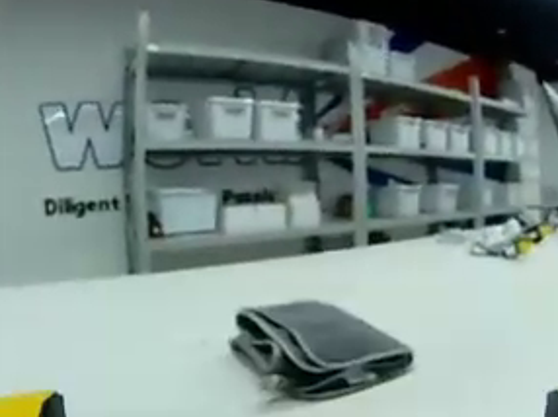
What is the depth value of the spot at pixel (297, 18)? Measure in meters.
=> 3.41
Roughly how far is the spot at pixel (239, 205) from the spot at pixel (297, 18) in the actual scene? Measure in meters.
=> 1.80
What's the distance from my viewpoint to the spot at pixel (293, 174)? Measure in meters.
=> 3.41
